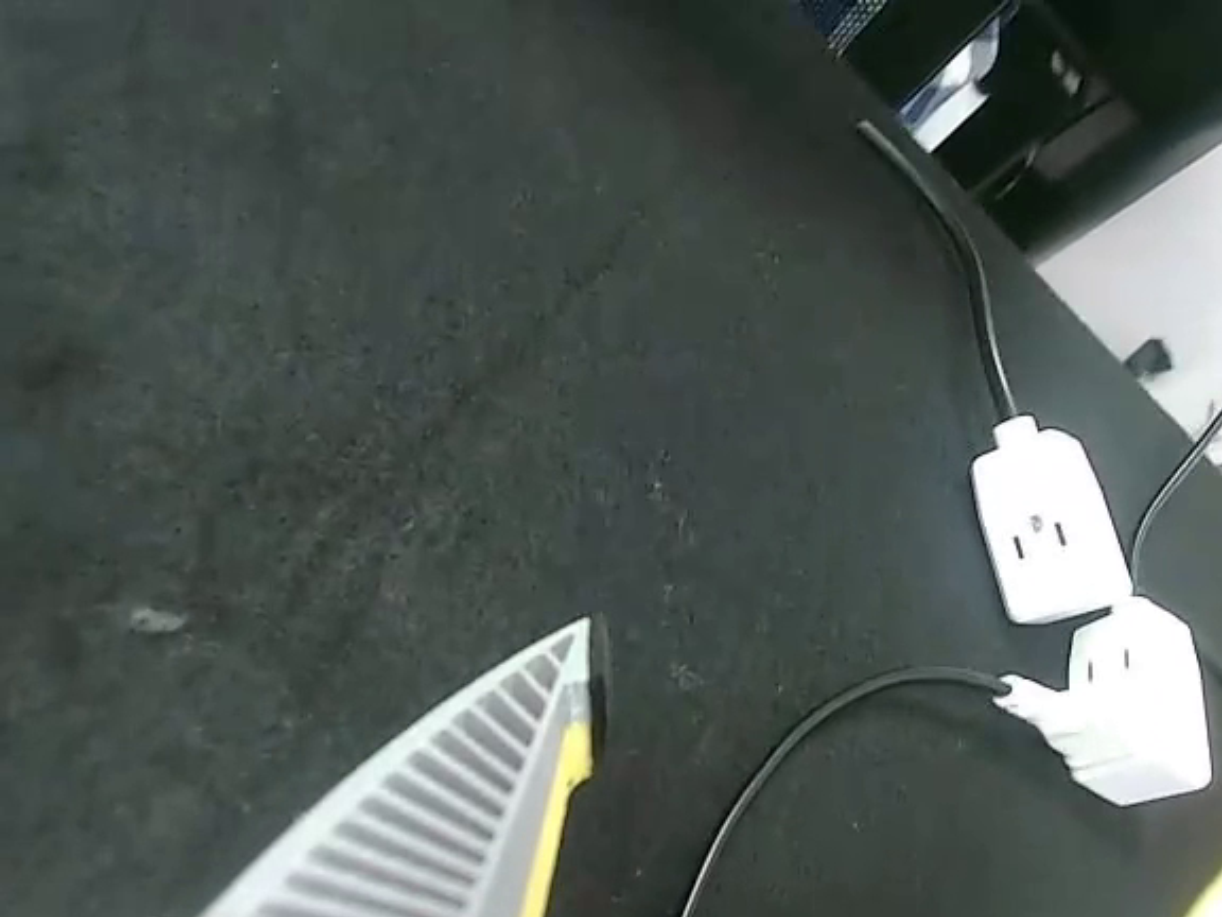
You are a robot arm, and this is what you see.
> Guess the length of the empty socket at pixel x=1042, y=531.
1: 0.099 metres
2: 0.059 metres
3: 0.166 metres
2: 0.059 metres
